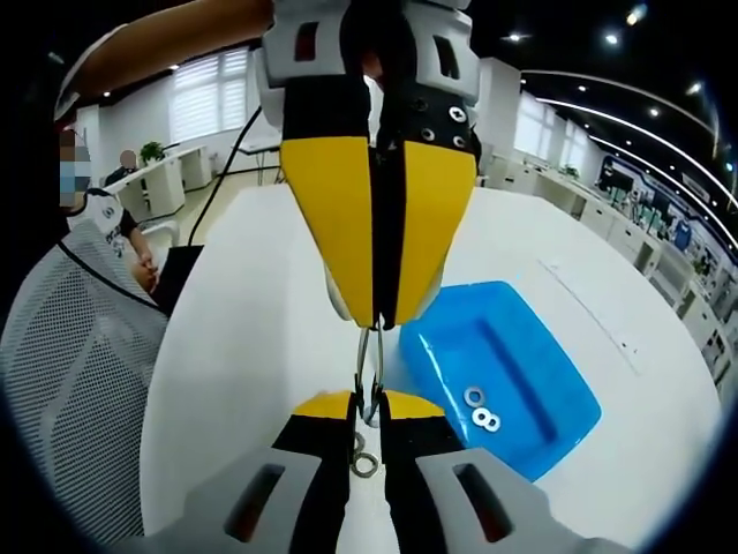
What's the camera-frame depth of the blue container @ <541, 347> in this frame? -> around 17.0 cm
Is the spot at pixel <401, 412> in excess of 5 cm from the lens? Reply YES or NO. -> YES
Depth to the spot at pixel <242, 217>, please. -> around 41.8 cm
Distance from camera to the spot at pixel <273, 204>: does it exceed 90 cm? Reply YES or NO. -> NO
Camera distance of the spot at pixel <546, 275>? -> around 34.1 cm
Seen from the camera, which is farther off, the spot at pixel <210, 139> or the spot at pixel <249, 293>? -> the spot at pixel <210, 139>
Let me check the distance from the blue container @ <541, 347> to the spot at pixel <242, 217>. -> around 50.4 cm
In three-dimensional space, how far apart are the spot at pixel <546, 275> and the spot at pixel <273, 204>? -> around 54.5 cm
